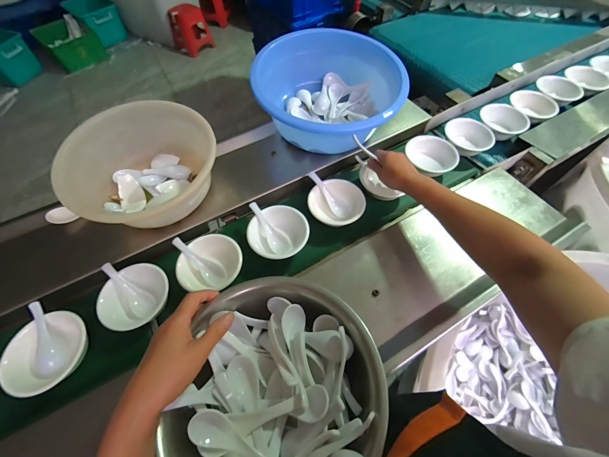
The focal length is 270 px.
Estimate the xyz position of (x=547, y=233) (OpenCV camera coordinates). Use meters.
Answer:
(0.465, 0.009, 0.514)

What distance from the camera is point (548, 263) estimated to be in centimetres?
29.9

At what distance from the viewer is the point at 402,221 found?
1.687 ft

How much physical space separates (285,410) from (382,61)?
0.68m

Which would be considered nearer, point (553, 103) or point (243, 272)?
point (243, 272)

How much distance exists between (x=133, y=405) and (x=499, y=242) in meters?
0.43

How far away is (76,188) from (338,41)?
0.61 m

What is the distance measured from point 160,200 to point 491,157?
0.75m

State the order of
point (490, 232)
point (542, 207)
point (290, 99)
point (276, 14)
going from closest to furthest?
1. point (490, 232)
2. point (542, 207)
3. point (290, 99)
4. point (276, 14)

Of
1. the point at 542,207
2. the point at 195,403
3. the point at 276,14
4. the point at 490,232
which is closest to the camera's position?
the point at 195,403

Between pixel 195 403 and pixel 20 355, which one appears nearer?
pixel 195 403

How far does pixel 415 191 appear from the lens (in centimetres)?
44.5

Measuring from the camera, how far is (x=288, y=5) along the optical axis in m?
1.33

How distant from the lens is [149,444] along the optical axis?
0.824ft

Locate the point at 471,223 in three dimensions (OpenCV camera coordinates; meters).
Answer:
(0.227, -0.006, 0.365)

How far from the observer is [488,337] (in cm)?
78.5

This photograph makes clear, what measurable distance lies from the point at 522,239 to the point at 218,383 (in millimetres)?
410

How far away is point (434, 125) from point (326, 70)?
31.4 cm

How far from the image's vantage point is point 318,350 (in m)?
0.35

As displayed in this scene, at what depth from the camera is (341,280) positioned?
1.583 ft

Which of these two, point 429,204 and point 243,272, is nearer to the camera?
point 429,204

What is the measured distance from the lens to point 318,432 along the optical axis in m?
0.29

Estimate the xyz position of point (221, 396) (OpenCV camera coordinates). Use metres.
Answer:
(-0.100, 0.204, 0.326)
